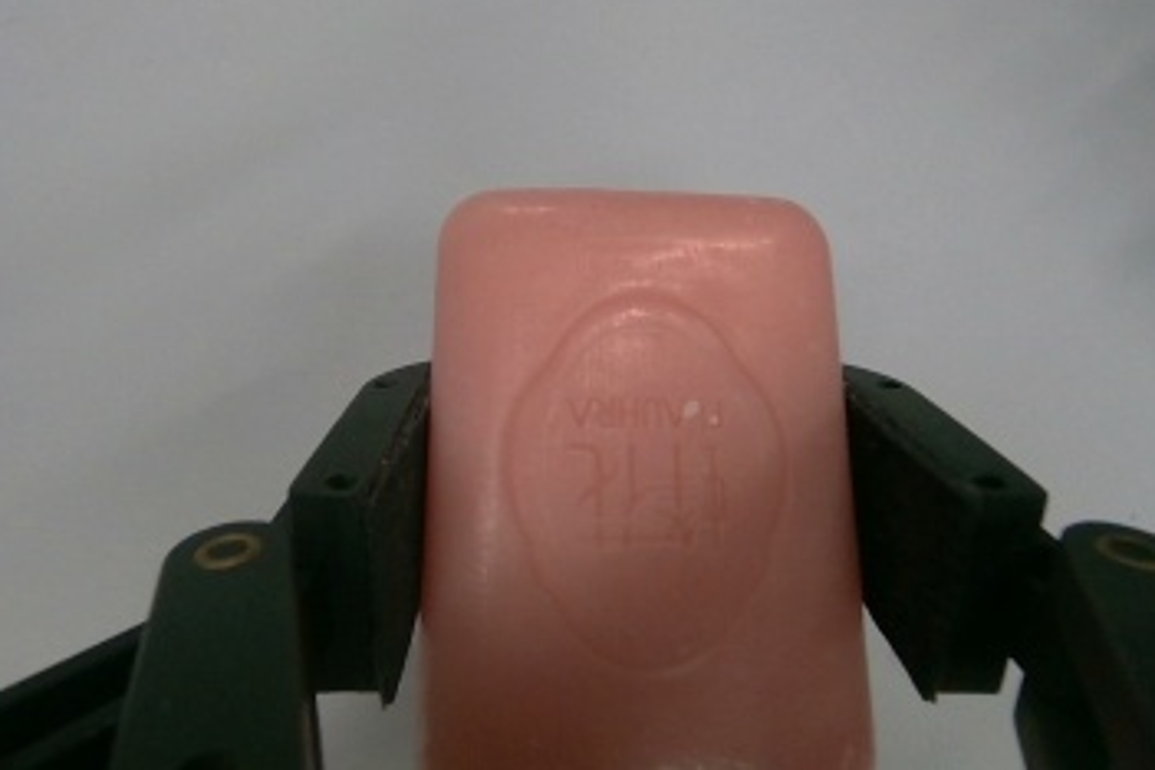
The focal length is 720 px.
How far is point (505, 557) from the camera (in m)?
0.070
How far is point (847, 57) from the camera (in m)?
0.171
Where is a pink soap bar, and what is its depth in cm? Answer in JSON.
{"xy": [643, 603], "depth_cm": 6.9}
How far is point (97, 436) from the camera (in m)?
0.127
